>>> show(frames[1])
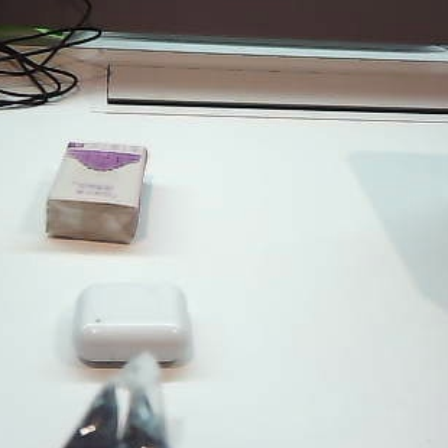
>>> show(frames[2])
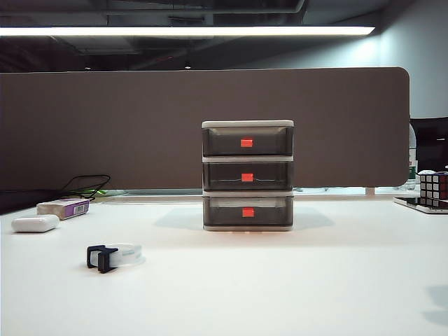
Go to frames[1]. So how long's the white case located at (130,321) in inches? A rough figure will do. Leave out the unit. 2
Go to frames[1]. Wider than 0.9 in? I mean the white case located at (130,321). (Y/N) Y
